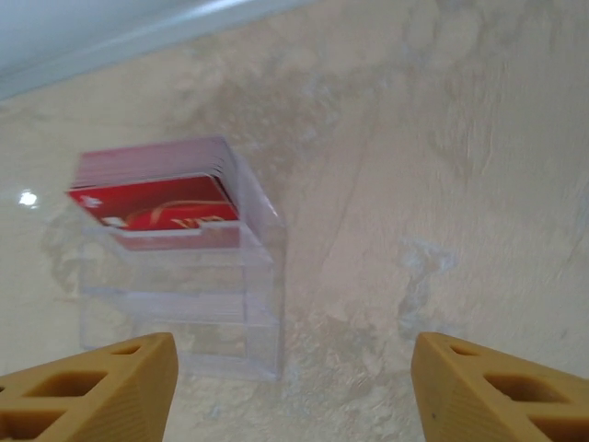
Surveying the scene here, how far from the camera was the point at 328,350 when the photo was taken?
207 mm

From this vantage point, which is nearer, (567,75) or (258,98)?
(567,75)

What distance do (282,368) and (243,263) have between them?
0.067 metres

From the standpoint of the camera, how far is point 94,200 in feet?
0.596

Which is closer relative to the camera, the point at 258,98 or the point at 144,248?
the point at 144,248

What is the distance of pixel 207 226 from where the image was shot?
0.186 metres

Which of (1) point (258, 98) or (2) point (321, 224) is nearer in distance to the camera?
(2) point (321, 224)

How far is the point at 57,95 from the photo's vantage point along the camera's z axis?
31.9cm

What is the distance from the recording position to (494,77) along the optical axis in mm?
211

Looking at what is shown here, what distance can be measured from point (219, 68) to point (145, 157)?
13.1cm

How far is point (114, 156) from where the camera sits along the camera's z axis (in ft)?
0.589

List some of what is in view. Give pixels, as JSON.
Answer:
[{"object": "clear case", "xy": [184, 313]}]

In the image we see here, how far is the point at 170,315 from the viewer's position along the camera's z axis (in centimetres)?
24.0

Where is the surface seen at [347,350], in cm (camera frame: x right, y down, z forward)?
(3.1, 7.4, 20.4)

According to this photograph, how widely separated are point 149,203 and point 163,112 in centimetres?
12.9

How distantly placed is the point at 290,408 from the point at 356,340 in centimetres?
5.5

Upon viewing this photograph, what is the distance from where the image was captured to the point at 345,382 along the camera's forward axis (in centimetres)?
20.0

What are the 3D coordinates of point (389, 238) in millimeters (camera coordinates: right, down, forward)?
(56, 12, 210)
